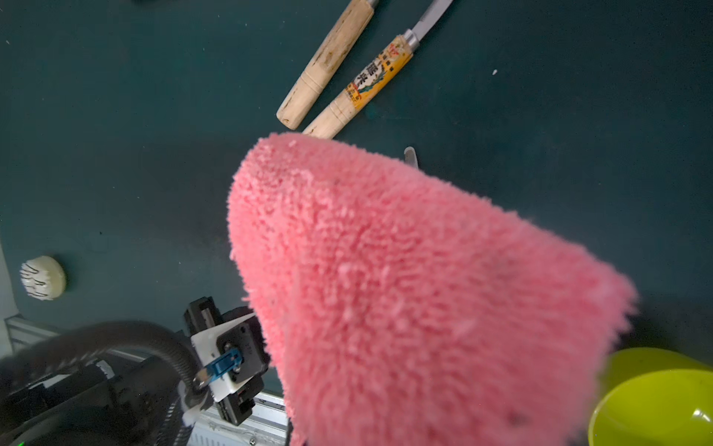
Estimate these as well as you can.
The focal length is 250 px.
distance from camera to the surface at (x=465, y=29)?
Looks like 0.221 metres.

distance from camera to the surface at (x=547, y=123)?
Looks like 0.214 metres.

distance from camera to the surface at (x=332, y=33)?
Looks like 0.236 metres.

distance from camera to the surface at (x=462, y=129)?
Looks like 0.233 metres.

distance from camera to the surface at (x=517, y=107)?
Looks like 0.219 metres.

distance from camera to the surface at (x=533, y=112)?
Looks like 0.216 metres.

